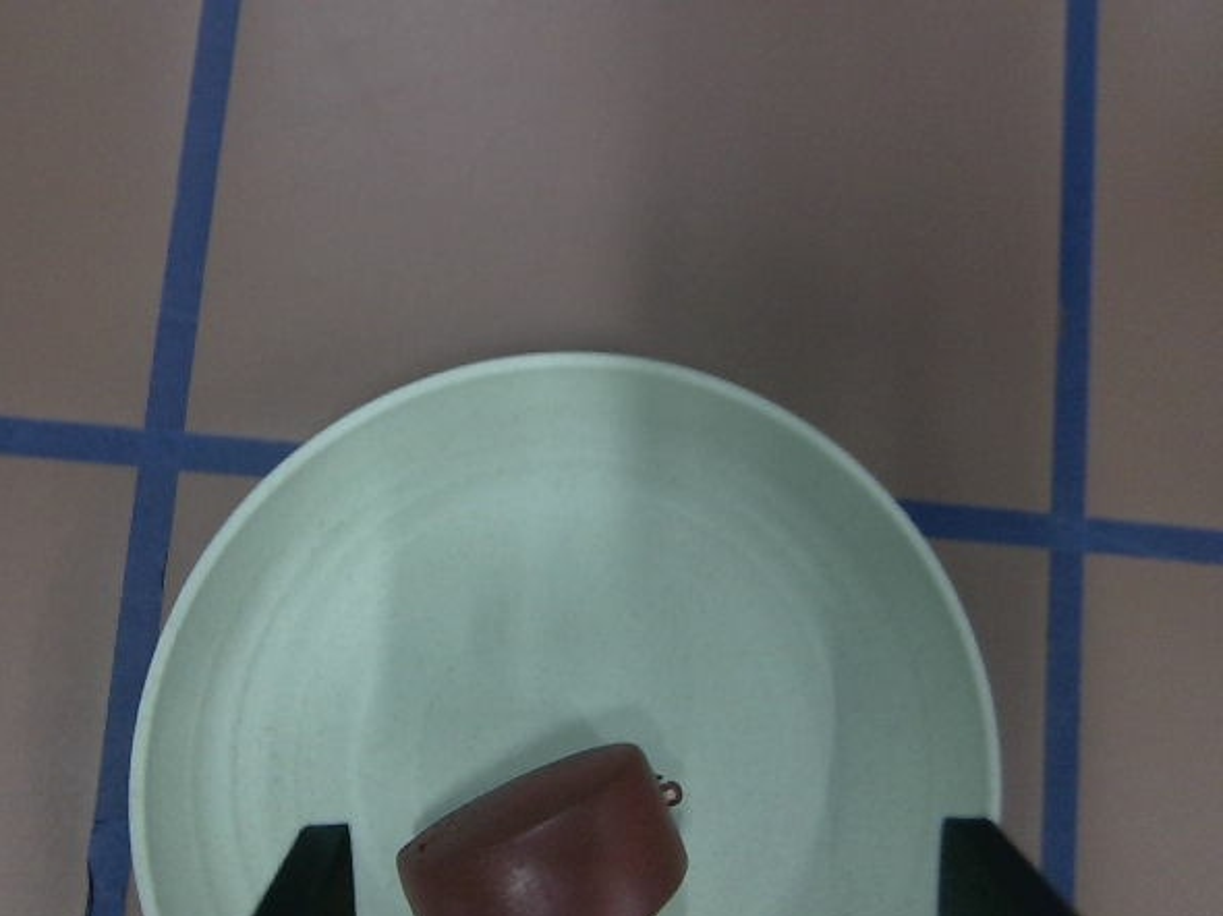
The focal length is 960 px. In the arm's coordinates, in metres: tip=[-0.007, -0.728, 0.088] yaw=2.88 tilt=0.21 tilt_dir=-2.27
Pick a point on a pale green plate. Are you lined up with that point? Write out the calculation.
Pale green plate: pixel (539, 558)
Where the gripper would land: (605, 788)
Gap right in the picture ≈ -0.011 m
Gap up in the picture ≈ 0.050 m
Picture right, in the arm's axes = (cos(yaw), sin(yaw)) = (cos(2.88), sin(2.88)) = (-0.966, 0.259)
Picture up, in the arm's axes = (-sin(yaw), cos(yaw)) = (-0.259, -0.966)
Move = gap right × picture right + gap up × picture up = -0.011 × (-0.966, 0.259) + 0.050 × (-0.259, -0.966) = (-0.002, -0.051) m
Goal = tip + move = (-0.007, -0.728) + (-0.002, -0.051) = (-0.009, -0.779) m
Length of the move = √((-0.002)² + (-0.051)²) = 0.051 m
Lined up (within 0.02 m)? 0.051 ≥ 0.02, so no
